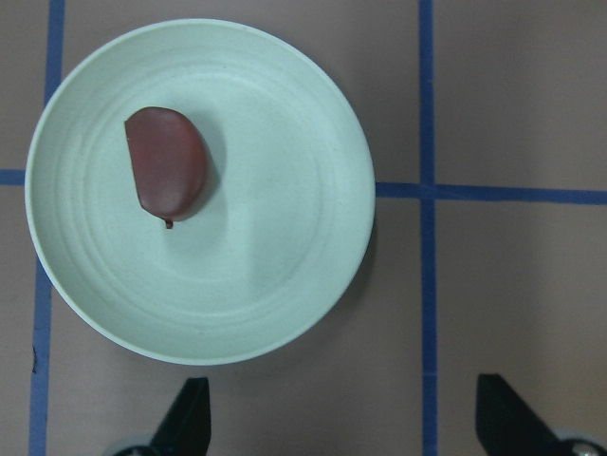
Q: Sighting down the gripper, is the pale green plate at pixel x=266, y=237 within 0.03 metres of that line?
A: No.
Q: Which direction along the image's vertical axis must the gripper shift to point at the reddish-brown bun?
A: up
Q: Which direction, left or right, aligns the end effector with the reddish-brown bun?
A: left
